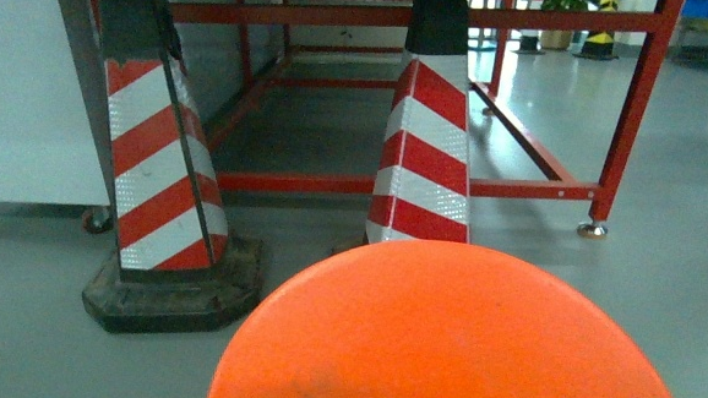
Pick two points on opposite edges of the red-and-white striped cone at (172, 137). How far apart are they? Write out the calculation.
Actual size ≈ 57.9 cm
Edge pixels: (172, 22), (172, 330)
Apparent size = 330 − 22 = 308 px
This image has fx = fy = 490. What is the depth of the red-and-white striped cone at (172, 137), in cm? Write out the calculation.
Distance from the camera = focal length × actual size / apparent size = 490 × 57.9 / 308 = 92.1 cm
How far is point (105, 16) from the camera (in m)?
0.818
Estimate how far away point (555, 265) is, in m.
1.248
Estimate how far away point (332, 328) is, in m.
0.091
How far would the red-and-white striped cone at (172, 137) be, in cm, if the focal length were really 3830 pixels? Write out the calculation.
Distance from the camera = focal length × actual size / apparent size = 3830 × 57.9 / 308 = 720.0 cm
